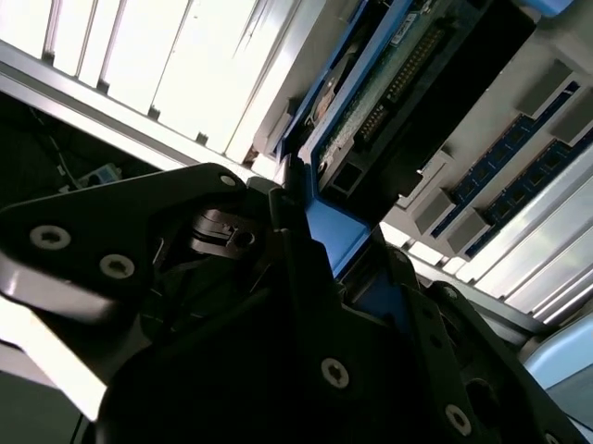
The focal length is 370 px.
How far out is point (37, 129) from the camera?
1.135 meters

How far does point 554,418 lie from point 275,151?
0.751 feet

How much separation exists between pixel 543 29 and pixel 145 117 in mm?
253

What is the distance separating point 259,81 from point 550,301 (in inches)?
13.55

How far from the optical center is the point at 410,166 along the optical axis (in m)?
0.117

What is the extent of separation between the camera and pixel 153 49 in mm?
254

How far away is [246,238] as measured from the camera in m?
0.110

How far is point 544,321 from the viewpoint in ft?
1.220

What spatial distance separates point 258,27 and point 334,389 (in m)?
0.245

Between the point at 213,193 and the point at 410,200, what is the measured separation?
0.718 feet

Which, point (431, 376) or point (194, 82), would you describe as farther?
point (194, 82)

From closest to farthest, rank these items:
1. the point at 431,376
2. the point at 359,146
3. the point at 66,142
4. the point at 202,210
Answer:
the point at 431,376
the point at 202,210
the point at 359,146
the point at 66,142

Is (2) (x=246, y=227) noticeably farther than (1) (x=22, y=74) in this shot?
No

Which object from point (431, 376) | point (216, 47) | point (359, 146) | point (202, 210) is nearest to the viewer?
point (431, 376)

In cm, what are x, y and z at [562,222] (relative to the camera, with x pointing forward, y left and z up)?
(31.4, -23.2, -0.2)

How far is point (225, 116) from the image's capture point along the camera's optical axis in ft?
0.907

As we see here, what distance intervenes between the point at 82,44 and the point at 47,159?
114.0 cm

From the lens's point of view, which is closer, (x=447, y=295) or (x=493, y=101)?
(x=447, y=295)

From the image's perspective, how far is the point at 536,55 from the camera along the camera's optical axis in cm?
24.3

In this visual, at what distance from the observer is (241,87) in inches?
10.45

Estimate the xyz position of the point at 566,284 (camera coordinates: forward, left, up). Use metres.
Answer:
(0.347, -0.260, -0.062)

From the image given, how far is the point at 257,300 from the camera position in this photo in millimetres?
82

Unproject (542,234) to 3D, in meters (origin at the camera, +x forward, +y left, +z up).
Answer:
(0.320, -0.218, -0.013)
